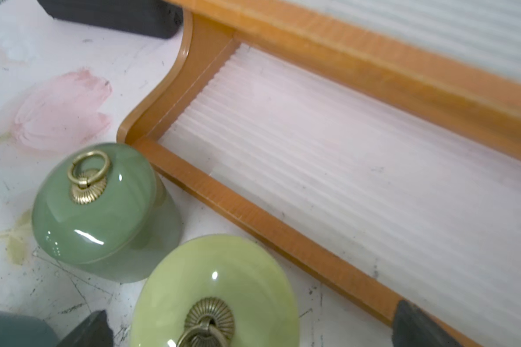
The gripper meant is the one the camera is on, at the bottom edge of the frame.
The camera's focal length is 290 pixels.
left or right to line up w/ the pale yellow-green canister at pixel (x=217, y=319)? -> left
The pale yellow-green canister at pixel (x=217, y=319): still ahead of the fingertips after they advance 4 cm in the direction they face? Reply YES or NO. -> NO
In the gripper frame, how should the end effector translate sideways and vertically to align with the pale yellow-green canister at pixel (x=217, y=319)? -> left: 1.5 cm and down: 2.7 cm
